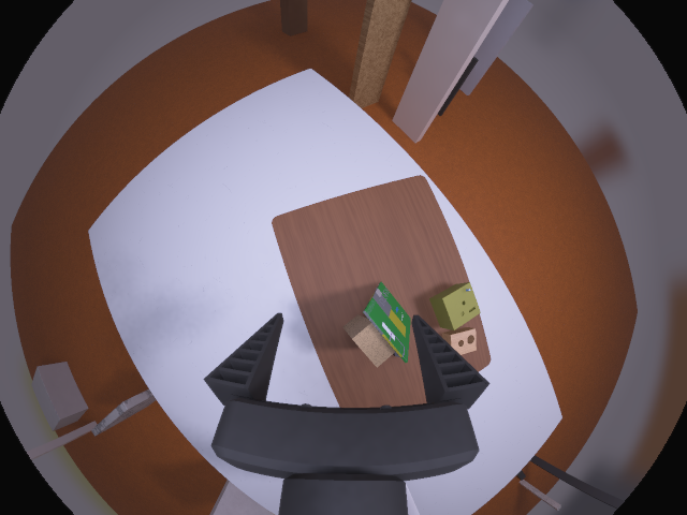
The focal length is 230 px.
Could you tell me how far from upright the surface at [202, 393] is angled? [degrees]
Around 90 deg.
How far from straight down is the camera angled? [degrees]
Around 12 deg.
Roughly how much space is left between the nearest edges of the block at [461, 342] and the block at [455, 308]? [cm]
Around 1.2 cm.
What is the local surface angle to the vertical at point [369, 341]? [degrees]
Around 90 deg.
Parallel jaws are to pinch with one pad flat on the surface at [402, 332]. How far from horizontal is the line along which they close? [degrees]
Around 29 deg.
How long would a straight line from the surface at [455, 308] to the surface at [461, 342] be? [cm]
Around 9.0 cm.
